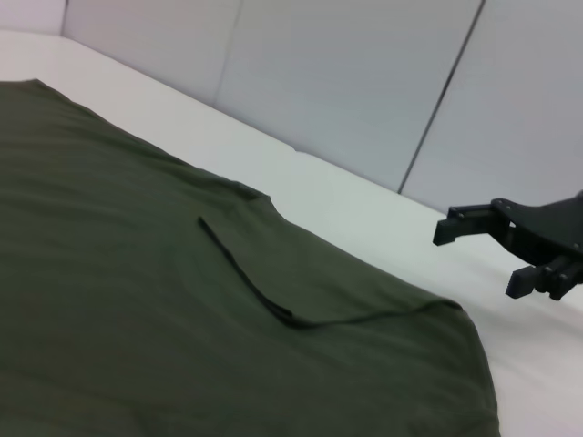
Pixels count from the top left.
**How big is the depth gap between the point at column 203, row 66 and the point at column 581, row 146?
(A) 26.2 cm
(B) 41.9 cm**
(A) 26.2 cm

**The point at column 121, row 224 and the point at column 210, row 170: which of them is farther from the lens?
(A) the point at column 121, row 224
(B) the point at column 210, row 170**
(B) the point at column 210, row 170

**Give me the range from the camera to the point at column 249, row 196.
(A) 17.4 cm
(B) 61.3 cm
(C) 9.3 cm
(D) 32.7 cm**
(B) 61.3 cm

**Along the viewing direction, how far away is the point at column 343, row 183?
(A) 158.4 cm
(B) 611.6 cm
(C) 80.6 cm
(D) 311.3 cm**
(C) 80.6 cm

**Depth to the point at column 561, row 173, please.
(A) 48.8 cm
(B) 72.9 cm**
(B) 72.9 cm

